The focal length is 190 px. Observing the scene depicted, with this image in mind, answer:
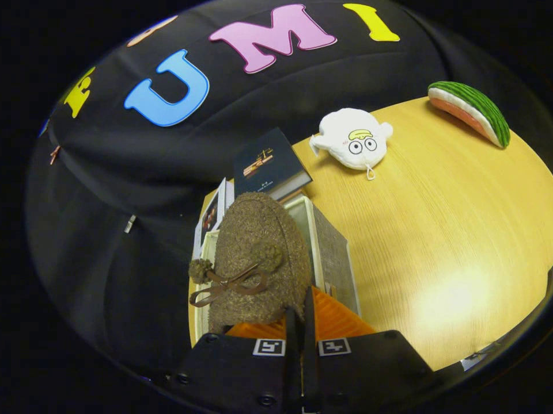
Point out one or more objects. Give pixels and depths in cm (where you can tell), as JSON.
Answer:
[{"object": "dark book", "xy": [268, 164], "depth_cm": 41.9}, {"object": "white plush toy", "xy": [354, 141], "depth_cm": 34.4}, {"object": "brown fuzzy shoe", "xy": [259, 253]}, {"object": "watermelon-slice plush", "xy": [469, 109]}, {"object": "wooden table", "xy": [446, 230], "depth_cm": 22.0}, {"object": "open storage box", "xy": [331, 253], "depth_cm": 21.9}]

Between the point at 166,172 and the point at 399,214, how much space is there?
86.7 cm

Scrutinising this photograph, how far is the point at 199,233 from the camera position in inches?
22.68

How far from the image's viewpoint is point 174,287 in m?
0.796

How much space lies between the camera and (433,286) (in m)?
0.189

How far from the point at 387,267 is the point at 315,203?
23.3cm

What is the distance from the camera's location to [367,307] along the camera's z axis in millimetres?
240

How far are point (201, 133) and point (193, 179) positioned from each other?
0.805 ft

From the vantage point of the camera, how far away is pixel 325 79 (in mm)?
504

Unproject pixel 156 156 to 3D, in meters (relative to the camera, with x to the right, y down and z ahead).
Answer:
(-0.521, -0.250, 0.662)

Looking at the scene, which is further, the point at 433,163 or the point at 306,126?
the point at 306,126

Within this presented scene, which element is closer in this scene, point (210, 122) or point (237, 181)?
point (237, 181)

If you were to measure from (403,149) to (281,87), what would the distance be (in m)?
0.463

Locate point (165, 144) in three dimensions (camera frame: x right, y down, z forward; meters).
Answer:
(-0.461, -0.294, 0.635)

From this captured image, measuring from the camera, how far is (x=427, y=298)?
7.31 inches

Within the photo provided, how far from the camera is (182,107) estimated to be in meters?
0.535

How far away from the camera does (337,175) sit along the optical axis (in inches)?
17.40

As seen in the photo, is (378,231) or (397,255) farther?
(378,231)
